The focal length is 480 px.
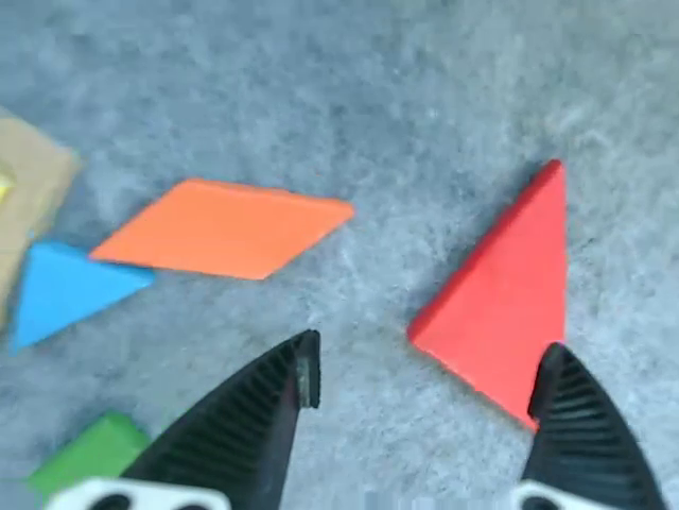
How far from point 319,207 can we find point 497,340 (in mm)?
70

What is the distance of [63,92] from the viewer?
13.1 cm

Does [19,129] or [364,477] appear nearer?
[19,129]

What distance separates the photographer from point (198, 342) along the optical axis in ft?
0.490

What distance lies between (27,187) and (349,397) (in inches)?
4.38

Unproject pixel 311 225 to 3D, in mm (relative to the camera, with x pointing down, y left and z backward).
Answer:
(-8, 11, -134)

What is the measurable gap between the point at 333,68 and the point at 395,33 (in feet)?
0.064

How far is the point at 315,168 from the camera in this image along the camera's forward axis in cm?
14.0

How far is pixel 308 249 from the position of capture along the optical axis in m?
0.145

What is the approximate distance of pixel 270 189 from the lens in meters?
0.138

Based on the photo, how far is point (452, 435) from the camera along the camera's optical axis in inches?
6.48

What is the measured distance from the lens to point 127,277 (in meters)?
0.136

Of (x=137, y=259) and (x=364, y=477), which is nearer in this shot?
(x=137, y=259)

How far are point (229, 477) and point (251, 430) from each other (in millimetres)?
10

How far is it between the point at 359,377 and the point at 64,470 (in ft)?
0.311

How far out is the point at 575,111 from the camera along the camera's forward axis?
0.143 metres

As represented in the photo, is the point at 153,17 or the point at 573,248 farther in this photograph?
the point at 573,248

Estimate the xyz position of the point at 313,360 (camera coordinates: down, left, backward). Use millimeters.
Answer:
(24, 9, -110)

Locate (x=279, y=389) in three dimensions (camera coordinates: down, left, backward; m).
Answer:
(0.028, 0.015, -0.100)

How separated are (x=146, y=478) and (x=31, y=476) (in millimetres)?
104

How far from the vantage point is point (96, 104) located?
13.2cm
